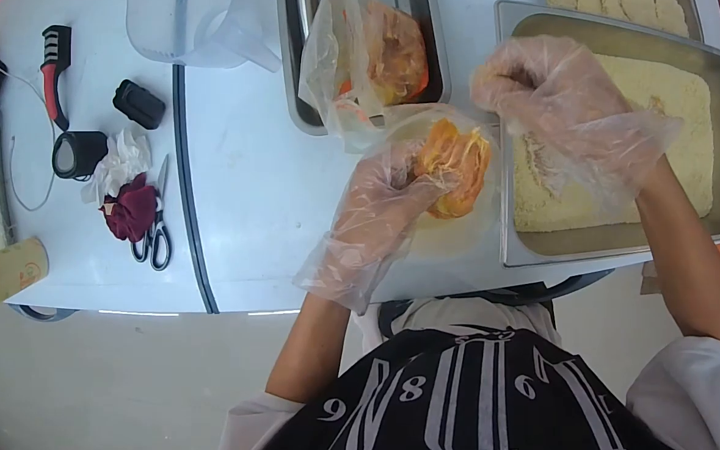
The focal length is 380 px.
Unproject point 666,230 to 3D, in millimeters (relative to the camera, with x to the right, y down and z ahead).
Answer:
(236, 7, 219)

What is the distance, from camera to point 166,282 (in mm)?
604

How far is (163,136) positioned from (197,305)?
291mm

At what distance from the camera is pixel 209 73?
0.53 meters

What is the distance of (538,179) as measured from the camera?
19.72 inches

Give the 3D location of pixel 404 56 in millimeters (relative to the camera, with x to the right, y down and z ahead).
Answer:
(52, -212, 438)

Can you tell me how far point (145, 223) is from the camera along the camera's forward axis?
55.6 centimetres

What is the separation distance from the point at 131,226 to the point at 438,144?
0.52 m

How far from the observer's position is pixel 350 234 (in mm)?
317

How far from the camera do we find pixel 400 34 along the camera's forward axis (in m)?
0.42

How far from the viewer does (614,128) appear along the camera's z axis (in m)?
0.20

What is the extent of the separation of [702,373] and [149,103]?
793mm

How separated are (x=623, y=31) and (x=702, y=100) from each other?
1.010ft

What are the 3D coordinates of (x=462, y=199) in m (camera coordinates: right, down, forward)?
(0.088, -0.022, 0.314)

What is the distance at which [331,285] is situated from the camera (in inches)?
12.50

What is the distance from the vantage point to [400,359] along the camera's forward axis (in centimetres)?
38.8
